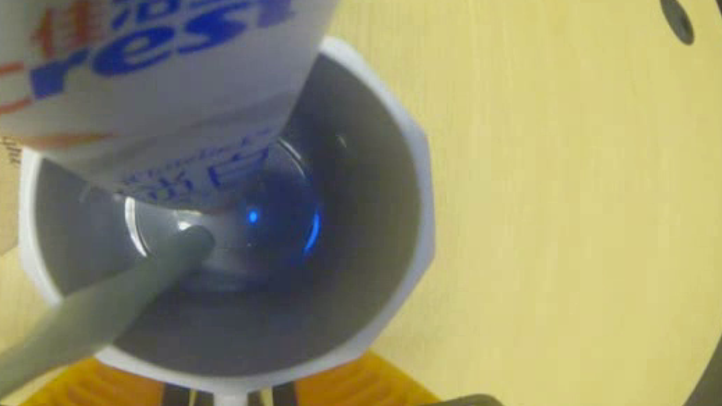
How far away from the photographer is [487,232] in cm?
21.0

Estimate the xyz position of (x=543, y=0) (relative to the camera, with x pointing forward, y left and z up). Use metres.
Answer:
(0.236, -0.123, 0.129)

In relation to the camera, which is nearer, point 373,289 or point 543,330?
point 373,289

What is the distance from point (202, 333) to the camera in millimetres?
101

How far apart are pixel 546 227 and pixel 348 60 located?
7.17 inches

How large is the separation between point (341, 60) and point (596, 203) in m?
0.21

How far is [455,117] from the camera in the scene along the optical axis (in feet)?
0.68

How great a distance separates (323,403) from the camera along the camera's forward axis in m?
0.09

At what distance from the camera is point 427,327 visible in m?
0.20

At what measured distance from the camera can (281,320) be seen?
0.11 metres

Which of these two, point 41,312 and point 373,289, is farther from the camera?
point 41,312

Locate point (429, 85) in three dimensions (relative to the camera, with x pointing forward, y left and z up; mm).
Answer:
(204, -34, 60)

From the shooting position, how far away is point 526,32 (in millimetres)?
228

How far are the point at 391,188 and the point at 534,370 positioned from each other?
0.641 feet

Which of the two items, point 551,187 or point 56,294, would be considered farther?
point 551,187

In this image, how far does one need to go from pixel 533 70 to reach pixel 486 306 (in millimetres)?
140

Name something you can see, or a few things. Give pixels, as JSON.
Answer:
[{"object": "cup", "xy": [370, 214]}]

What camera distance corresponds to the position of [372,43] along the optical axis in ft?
0.64
